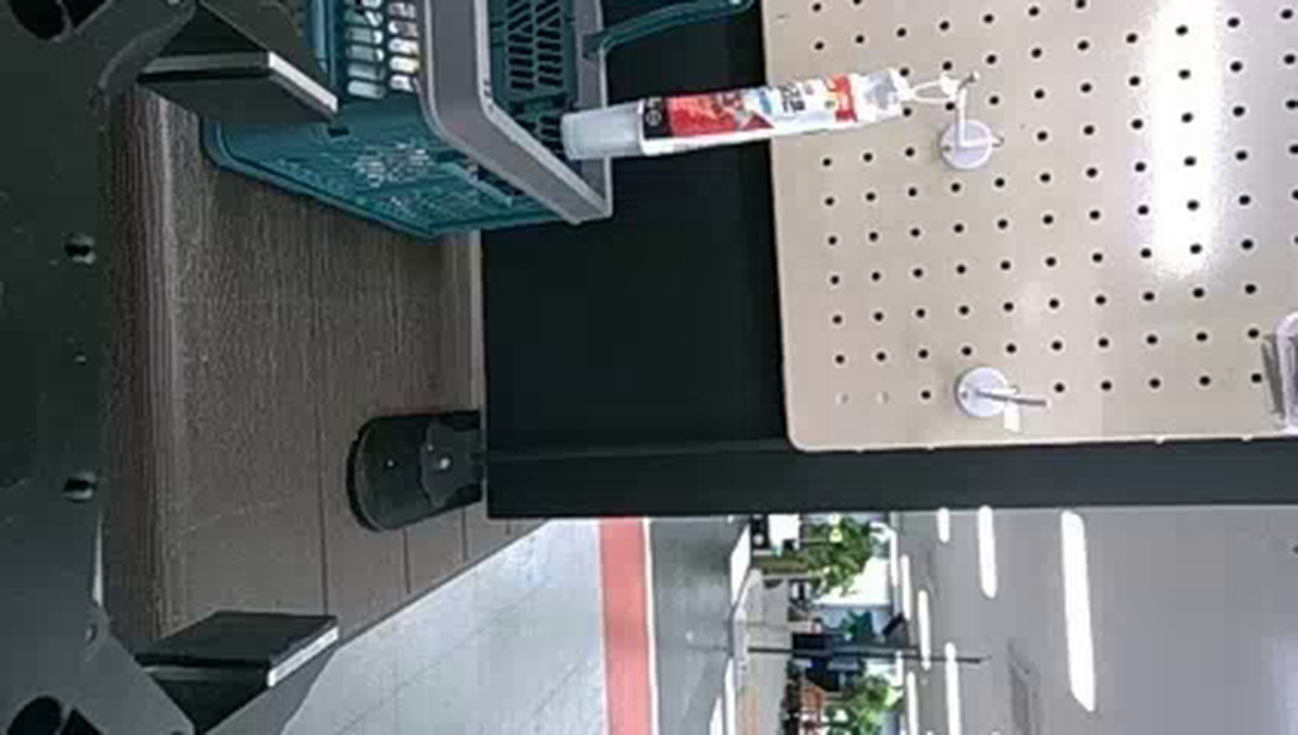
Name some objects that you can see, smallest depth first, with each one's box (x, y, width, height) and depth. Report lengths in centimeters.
teal plastic basket: [205, 0, 374, 239]; 34.8 cm
white toothpaste tube: [563, 67, 352, 92]; 39.8 cm
black plastic bracket: [349, 410, 135, 120]; 44.2 cm
beige pegboard: [762, 0, 536, 450]; 44.3 cm
white pegboard hook: [955, 368, 95, 64]; 45.3 cm
white pegboard hook: [940, 70, 64, 98]; 45.8 cm
green potted plant: [799, 518, 73, 76]; 385.4 cm

